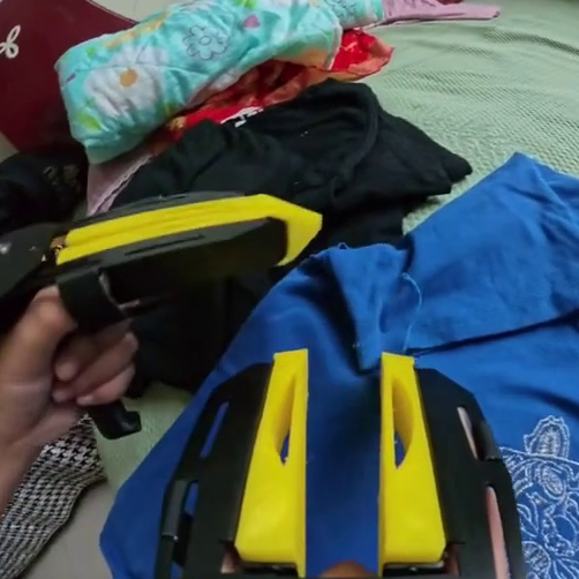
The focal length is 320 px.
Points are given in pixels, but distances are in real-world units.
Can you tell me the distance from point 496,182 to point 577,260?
8.2 cm

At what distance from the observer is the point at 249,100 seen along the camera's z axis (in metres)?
0.473

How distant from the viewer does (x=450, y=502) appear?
0.053 m

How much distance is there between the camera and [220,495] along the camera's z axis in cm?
6.4

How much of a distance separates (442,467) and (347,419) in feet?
0.357

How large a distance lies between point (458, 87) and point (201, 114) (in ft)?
1.165

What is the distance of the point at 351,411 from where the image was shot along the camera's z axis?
16.7cm

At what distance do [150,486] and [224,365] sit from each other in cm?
13.3

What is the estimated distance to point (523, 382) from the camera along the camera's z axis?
13.7 centimetres

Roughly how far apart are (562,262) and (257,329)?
20.2 cm

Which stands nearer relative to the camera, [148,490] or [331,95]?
[148,490]

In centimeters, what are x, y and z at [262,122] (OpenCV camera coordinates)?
(-4.1, -21.9, 40.7)

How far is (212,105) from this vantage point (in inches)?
18.12

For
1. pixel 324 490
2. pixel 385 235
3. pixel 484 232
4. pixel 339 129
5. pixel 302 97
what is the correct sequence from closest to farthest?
pixel 324 490 < pixel 484 232 < pixel 385 235 < pixel 339 129 < pixel 302 97

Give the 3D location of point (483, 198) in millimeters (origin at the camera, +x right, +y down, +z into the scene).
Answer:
(130, -69, 195)

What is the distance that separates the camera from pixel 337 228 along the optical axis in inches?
8.92

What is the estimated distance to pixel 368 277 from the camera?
0.189 m

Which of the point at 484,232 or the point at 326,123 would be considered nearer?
the point at 484,232

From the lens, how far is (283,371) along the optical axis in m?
0.103

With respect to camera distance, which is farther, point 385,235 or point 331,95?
point 331,95

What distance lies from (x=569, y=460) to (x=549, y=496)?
22mm

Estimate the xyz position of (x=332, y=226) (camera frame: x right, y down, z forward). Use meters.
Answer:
(0.030, -0.045, 0.228)

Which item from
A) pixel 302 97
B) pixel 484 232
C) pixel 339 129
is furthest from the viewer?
pixel 302 97
